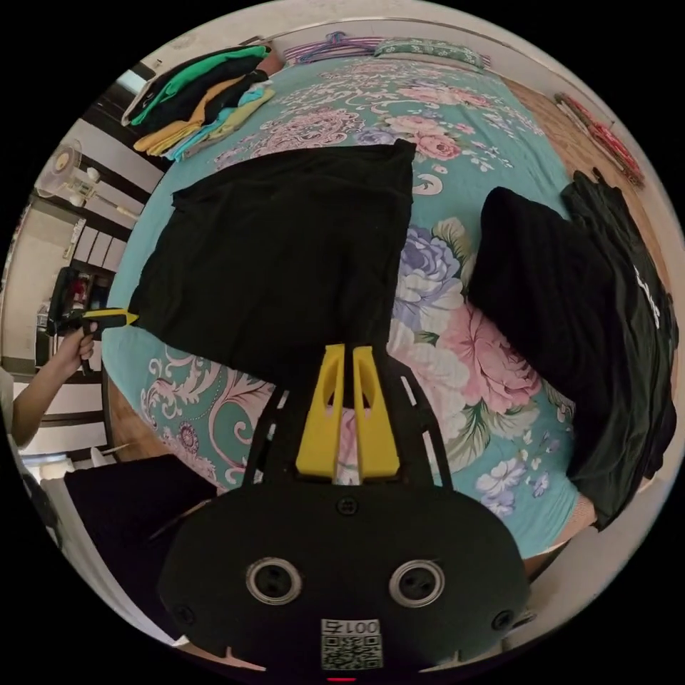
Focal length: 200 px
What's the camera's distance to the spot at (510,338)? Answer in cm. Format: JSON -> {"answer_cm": 17.5}
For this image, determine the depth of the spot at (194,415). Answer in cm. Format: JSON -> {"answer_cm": 24.7}
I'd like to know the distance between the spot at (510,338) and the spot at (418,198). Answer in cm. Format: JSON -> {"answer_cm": 21.4}
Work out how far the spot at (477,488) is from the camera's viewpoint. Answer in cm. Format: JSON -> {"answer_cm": 16.9}
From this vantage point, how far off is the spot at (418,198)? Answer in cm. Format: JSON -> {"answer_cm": 21.6}
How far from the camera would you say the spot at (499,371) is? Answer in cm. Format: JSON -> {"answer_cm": 18.3}
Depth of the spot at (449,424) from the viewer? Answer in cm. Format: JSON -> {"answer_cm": 18.9}
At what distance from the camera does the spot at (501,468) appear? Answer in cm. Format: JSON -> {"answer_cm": 16.7}
